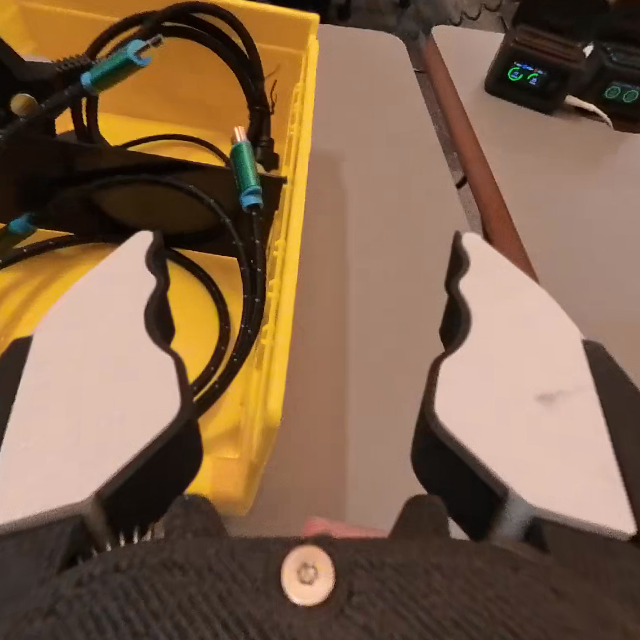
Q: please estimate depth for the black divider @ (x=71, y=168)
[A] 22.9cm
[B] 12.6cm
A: [A] 22.9cm
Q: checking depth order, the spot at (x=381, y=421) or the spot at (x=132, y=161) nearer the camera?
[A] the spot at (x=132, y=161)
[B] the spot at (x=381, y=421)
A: [A] the spot at (x=132, y=161)
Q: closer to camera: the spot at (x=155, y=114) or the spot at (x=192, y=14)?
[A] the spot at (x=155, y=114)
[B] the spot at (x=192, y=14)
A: [B] the spot at (x=192, y=14)
